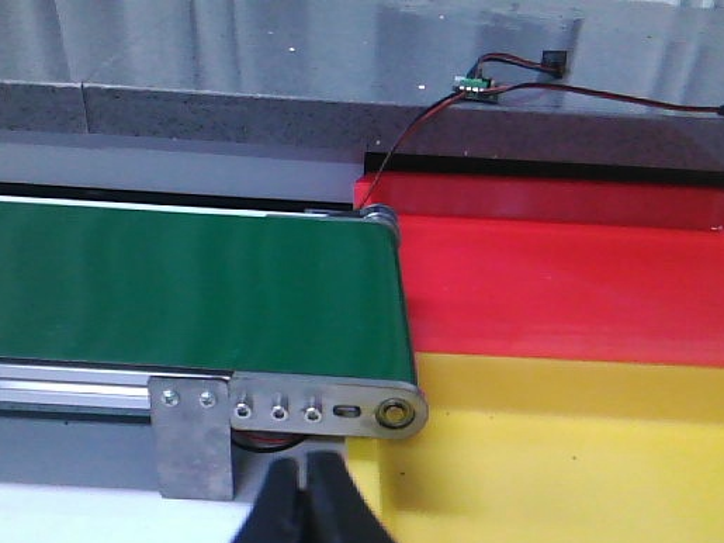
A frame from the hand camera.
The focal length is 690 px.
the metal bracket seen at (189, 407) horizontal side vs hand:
left
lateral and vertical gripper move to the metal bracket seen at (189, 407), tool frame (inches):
left by 1.9, down by 2.6
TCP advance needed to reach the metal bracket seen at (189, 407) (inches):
6.4
